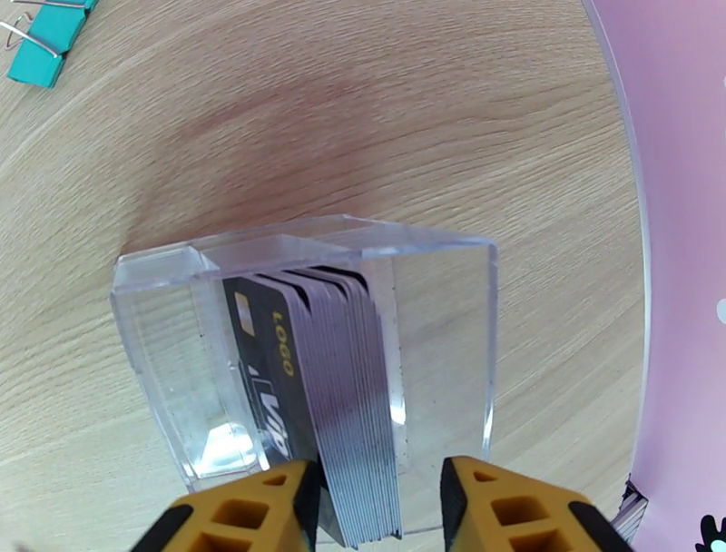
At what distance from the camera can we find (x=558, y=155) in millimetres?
161

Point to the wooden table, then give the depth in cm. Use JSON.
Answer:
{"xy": [364, 109], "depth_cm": 13.3}

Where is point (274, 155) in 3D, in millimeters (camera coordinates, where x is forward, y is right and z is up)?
(129, -36, 47)

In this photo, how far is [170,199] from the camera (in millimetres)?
122

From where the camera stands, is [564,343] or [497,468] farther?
[564,343]

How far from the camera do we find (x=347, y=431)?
78 millimetres

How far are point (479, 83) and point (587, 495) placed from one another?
1.074ft

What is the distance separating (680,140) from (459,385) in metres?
0.234

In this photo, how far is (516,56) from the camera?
0.143 m

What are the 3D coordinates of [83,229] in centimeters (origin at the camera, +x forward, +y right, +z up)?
(11.3, -11.4, 2.2)

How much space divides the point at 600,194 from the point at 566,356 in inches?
3.62

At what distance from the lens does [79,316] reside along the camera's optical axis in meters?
0.120

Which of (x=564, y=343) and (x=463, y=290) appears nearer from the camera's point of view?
(x=463, y=290)

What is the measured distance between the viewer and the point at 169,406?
13.6 centimetres

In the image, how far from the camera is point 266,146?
12.7cm

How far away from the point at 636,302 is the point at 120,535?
0.360 m

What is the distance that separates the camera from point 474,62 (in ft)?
0.454

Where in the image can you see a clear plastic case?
[439,300]

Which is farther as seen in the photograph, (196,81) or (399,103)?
(399,103)
